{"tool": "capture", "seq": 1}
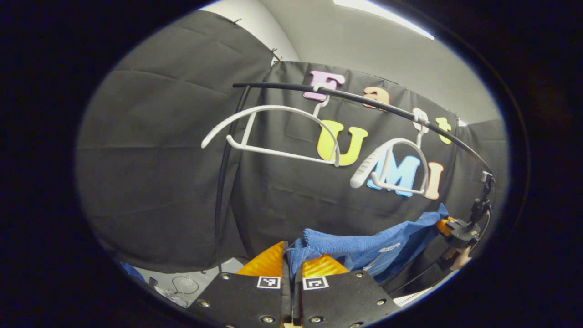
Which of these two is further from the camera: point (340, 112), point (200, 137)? point (340, 112)
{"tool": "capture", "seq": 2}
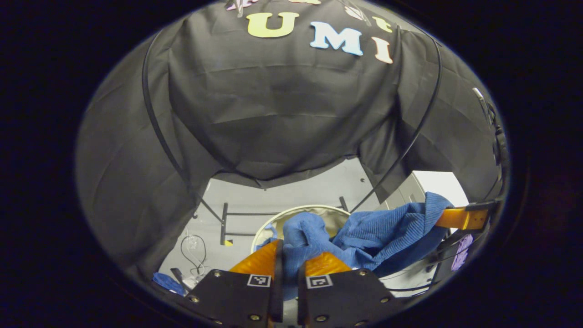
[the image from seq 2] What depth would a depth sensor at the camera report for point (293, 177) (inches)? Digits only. 44.6
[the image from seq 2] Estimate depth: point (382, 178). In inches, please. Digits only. 25.1
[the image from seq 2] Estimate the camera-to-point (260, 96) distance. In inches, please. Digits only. 27.0
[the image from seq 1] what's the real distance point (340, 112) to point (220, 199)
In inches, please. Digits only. 35.9
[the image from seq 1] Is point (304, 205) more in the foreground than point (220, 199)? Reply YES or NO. NO
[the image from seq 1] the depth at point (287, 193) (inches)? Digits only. 35.5
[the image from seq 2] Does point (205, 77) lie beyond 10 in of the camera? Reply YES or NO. YES
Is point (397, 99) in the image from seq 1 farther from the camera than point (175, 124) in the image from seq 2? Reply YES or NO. YES
